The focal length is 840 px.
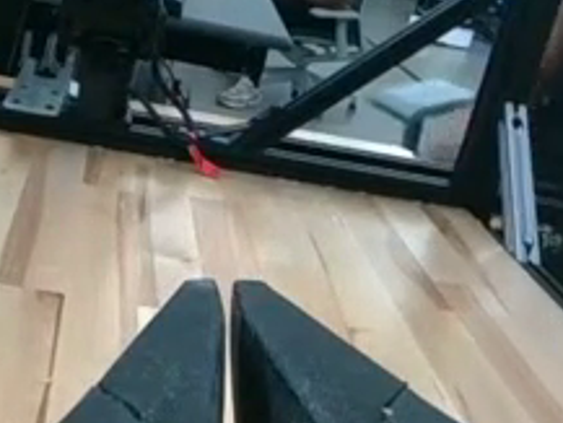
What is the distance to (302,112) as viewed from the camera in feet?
2.568

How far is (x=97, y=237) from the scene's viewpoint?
1.885 ft

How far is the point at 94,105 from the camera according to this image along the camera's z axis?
0.743 metres

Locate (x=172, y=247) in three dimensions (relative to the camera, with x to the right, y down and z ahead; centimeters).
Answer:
(-7.9, 2.5, 59.3)

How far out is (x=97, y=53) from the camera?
0.724 meters

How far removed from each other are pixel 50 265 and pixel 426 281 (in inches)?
11.27

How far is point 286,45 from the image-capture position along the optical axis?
116.5 cm

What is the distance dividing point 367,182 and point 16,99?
33.9 cm

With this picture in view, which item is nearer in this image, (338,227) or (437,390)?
(437,390)

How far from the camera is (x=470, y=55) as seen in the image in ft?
2.826

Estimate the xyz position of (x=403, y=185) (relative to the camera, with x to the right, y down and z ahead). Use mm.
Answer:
(112, -26, 829)

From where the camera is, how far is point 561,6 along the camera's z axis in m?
0.835

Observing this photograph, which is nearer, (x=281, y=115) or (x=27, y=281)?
(x=27, y=281)

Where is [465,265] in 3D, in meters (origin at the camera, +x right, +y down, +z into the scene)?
(0.143, 0.042, 0.705)

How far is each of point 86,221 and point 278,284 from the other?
5.63 inches

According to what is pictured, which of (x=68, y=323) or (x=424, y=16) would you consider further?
(x=424, y=16)

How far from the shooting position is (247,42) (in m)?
1.147

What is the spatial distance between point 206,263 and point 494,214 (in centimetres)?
35.2

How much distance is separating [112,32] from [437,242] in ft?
1.071

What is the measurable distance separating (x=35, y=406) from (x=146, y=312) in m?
0.118

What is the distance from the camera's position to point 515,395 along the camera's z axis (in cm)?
52.5
